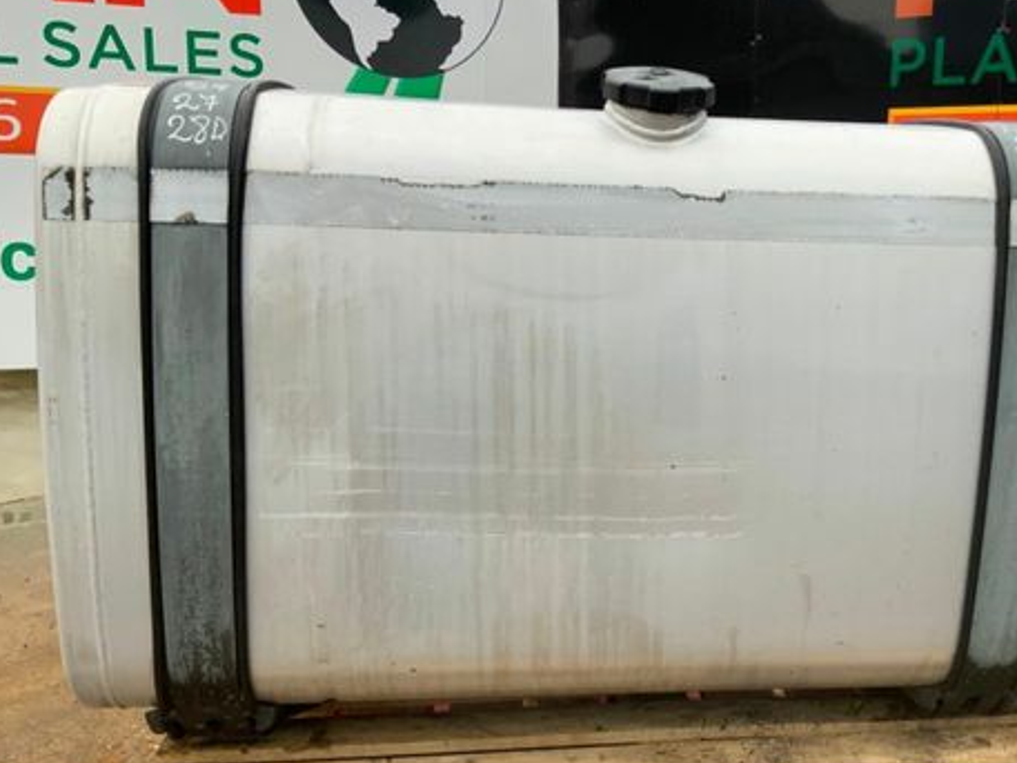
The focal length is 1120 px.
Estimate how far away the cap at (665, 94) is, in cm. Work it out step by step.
Endpoints: (602, 84), (715, 97)
Physical span ≈ 12.5 cm
Span in the image = sqrt((715 - 602)^2 + (97 - 84)^2) = 114 px
Depth = focal length * physical span / span in the image = 1120 * 12.5 / 114 = 122.8 cm
